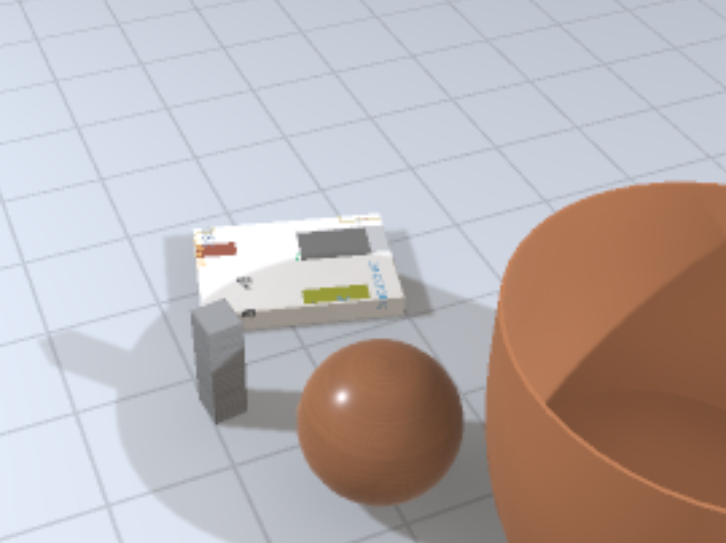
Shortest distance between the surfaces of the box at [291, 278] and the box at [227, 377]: 36 mm
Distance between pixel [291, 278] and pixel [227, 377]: 85 mm
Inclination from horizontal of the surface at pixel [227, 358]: 90 deg
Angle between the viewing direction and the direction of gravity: 49 deg
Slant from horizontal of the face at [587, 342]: 78 deg
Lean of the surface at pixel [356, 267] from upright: 90 deg
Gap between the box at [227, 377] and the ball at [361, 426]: 32 mm
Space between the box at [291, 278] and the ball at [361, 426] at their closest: 63 mm
